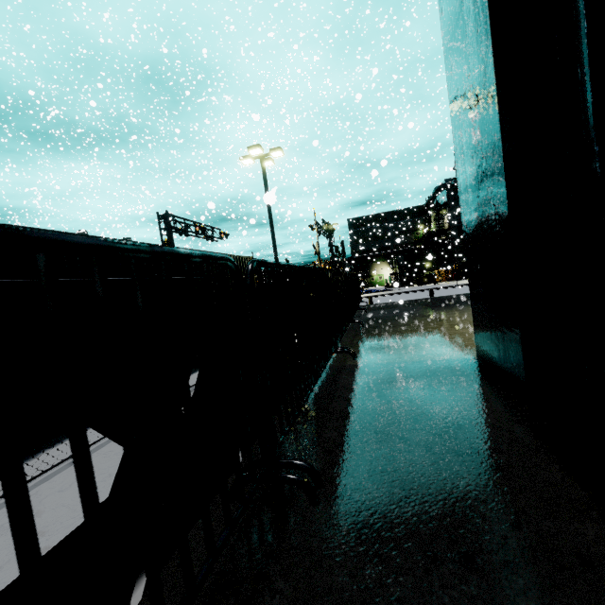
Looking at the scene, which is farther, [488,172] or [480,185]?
[480,185]

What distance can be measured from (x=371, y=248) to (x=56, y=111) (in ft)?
195

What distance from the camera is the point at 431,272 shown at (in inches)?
1786

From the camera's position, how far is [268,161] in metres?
17.5

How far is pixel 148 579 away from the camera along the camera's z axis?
61cm

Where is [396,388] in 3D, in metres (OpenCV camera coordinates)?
(0.68, 0.63, 2.19)

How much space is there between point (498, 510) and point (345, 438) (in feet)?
2.42

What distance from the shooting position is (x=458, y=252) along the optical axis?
4525cm

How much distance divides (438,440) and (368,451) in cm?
35

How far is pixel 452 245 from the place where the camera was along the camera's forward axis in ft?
149

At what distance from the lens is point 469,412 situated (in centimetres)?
170

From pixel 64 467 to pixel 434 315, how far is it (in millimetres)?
6725

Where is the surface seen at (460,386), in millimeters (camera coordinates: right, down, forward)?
(1091, 576, 2084)

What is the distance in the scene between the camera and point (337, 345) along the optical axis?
3.25 metres

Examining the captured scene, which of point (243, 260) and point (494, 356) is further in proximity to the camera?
point (243, 260)

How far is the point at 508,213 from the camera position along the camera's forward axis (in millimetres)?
1657

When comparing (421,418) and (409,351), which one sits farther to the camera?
(409,351)

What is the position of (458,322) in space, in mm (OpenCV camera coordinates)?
(2227, 291, 4332)

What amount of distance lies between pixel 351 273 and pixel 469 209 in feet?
12.9

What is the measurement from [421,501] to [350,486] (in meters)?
0.27

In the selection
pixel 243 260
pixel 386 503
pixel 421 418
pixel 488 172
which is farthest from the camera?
pixel 243 260

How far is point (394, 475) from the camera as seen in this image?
4.13ft

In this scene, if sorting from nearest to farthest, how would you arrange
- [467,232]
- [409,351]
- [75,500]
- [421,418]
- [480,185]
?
[421,418] → [480,185] → [467,232] → [409,351] → [75,500]
